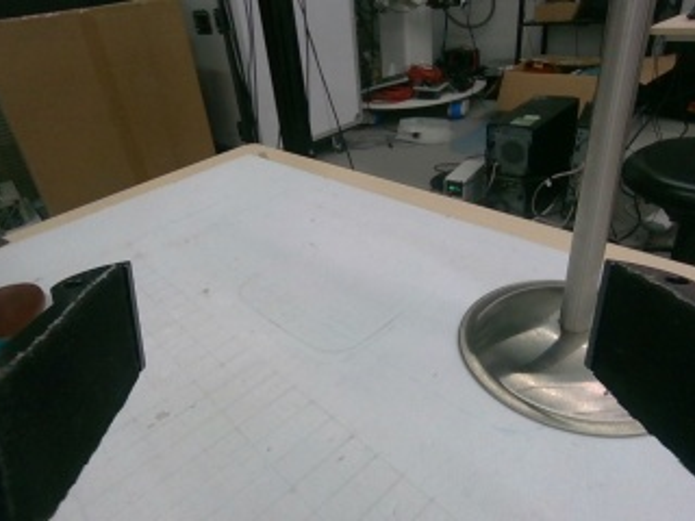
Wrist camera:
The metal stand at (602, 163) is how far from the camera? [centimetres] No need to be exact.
roughly 26 cm

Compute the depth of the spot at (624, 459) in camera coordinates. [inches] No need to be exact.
roughly 10 in

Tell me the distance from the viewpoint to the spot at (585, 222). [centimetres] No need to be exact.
roughly 28 cm

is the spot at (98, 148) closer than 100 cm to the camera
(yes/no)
no

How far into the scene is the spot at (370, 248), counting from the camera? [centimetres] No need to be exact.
roughly 47 cm

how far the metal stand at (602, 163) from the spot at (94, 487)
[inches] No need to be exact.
roughly 13 in

